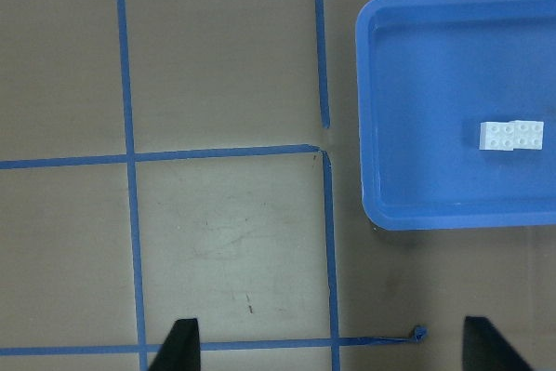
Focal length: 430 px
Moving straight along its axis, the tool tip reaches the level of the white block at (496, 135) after 34.5 cm.
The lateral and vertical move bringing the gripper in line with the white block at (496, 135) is 21.1 cm to the right and 5.6 cm up.
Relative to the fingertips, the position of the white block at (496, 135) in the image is higher.
